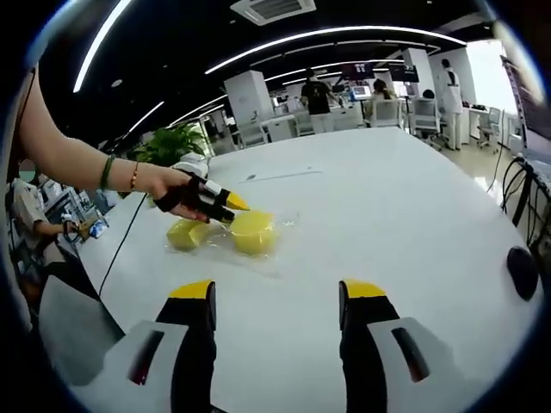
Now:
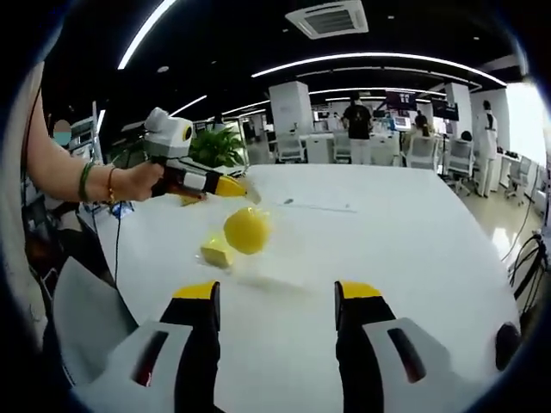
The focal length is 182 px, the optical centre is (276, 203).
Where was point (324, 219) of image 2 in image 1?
[289, 185]
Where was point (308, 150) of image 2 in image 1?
[271, 134]
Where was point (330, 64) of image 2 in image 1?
[281, 47]
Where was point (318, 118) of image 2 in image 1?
[278, 103]
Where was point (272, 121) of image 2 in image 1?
[232, 114]
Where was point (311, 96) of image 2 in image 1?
[267, 83]
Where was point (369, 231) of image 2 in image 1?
[338, 185]
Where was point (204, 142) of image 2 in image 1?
[162, 140]
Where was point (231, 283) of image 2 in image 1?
[200, 264]
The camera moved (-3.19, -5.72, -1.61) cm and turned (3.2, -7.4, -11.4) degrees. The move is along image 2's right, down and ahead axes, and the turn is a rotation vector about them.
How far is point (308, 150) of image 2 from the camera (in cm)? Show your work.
Match in image 1: (271, 134)
Lens distortion: small
With the camera's turn undone = (271, 134) rotated by (-3.2, 7.4, 11.4) degrees = (307, 147)
Shift in y = 147 - 150 = -3 px, too small to triangulate
Depth: about 319.5 cm
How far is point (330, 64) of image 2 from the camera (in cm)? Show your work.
Match in image 1: (281, 47)
Lens distortion: too large to triangulate
Depth: about 380.0 cm
